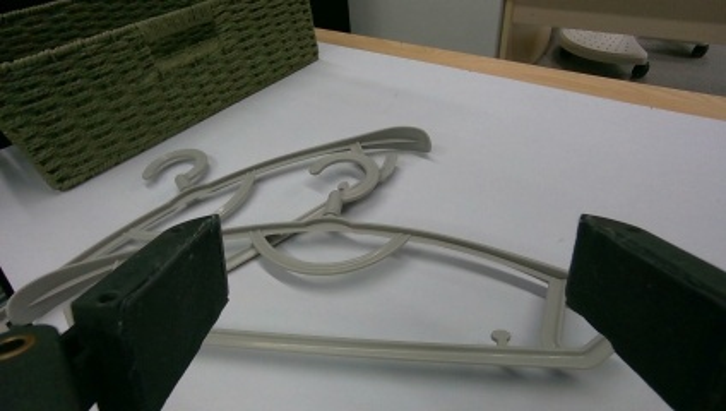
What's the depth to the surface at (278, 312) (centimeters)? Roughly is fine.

approximately 25 cm

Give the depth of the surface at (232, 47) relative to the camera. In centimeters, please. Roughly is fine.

approximately 45 cm

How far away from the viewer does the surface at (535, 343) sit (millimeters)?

approximately 211 mm

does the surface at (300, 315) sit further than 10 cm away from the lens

yes

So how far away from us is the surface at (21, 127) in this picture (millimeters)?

approximately 334 mm

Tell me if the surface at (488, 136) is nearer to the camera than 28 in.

yes

